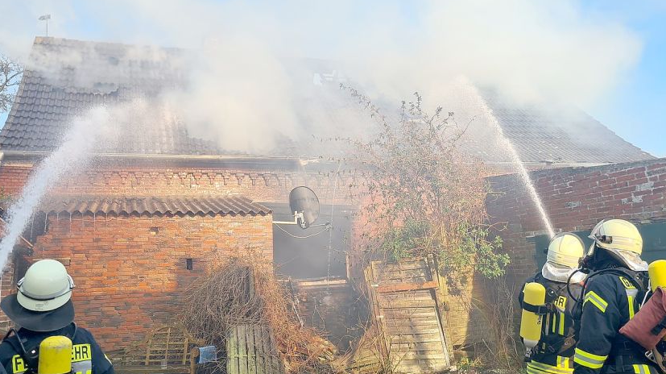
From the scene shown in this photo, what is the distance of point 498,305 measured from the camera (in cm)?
935

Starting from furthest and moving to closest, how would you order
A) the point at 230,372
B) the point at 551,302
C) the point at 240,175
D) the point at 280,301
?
the point at 240,175 > the point at 280,301 > the point at 230,372 > the point at 551,302

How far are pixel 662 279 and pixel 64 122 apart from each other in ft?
41.8

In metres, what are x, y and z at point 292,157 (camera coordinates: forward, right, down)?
(12.89, -1.00, -0.73)

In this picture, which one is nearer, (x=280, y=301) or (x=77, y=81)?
(x=280, y=301)

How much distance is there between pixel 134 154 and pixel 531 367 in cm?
992

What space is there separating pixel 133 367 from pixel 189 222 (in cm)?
307

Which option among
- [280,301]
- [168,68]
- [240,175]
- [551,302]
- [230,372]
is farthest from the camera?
[168,68]

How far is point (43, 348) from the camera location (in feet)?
8.24

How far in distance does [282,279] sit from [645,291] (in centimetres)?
765

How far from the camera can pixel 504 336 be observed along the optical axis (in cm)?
883

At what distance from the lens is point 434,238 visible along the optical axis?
968cm

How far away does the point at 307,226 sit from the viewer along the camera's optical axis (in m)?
12.3

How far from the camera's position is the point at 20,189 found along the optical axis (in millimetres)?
11283

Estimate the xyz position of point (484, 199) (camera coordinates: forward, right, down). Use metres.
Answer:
(10.14, 2.91, 0.24)

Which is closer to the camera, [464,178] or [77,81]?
[464,178]

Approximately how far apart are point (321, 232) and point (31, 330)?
10.6 meters

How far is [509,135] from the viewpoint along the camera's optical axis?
54.5 ft

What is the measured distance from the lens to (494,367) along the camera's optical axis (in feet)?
28.1

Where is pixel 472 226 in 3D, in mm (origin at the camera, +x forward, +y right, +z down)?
(9810, 2588, 724)

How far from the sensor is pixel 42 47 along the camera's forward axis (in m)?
15.0

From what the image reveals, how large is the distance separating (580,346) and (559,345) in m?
0.83
